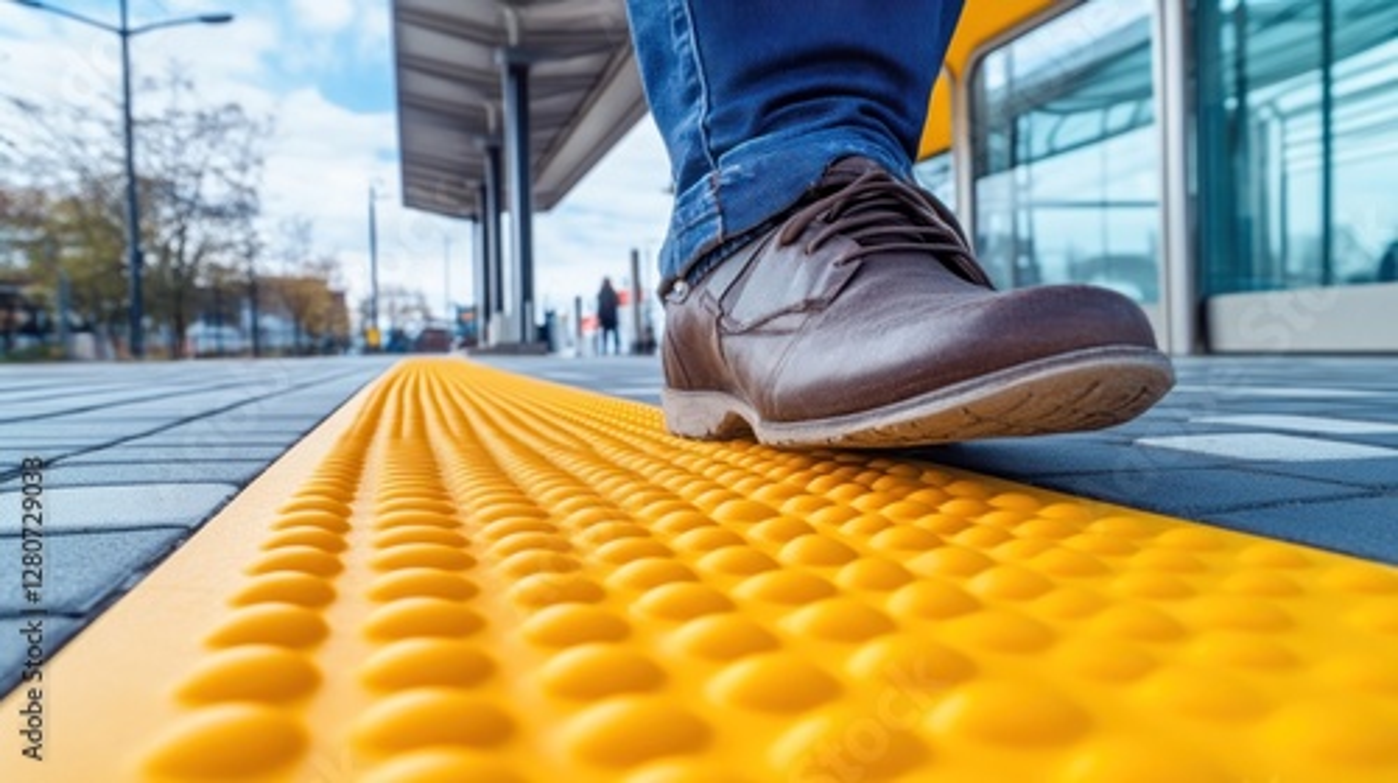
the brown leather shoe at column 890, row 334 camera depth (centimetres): 68.7
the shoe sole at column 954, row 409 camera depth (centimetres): 65.0
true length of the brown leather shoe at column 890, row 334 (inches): 11.3
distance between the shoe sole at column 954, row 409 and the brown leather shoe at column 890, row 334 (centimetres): 6.1
